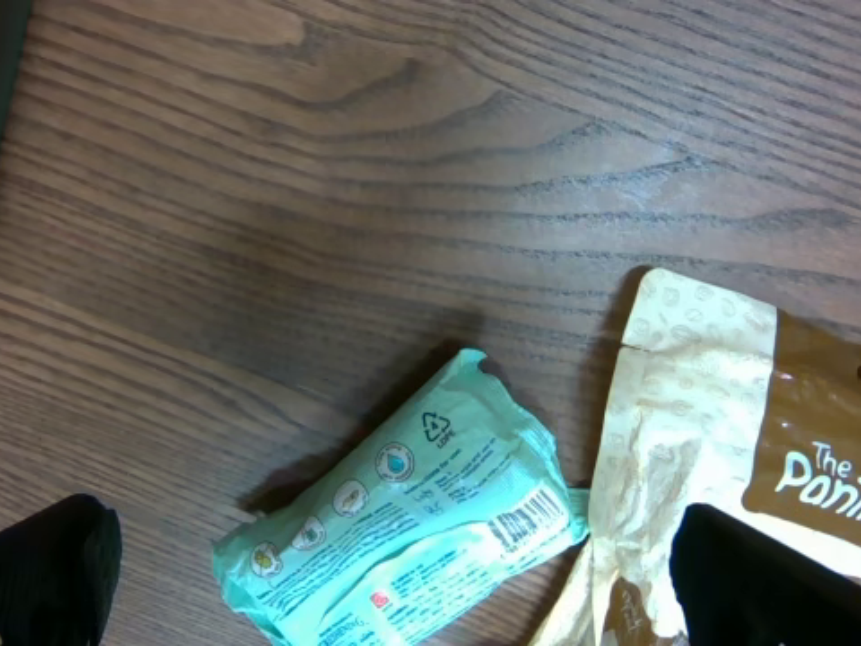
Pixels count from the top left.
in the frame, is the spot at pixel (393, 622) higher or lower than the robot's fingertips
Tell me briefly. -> In the frame, the spot at pixel (393, 622) appears lower than the robot's fingertips.
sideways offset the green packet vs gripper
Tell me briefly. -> Close to 0.8 inches right.
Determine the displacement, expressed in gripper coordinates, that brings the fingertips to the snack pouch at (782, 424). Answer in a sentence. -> It's 4.7 inches right, 1.2 inches down and 2.8 inches forward in the gripper's frame.
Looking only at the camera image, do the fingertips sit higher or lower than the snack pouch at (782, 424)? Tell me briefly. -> In the camera image, the fingertips appear lower than the snack pouch at (782, 424).
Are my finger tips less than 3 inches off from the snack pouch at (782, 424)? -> no
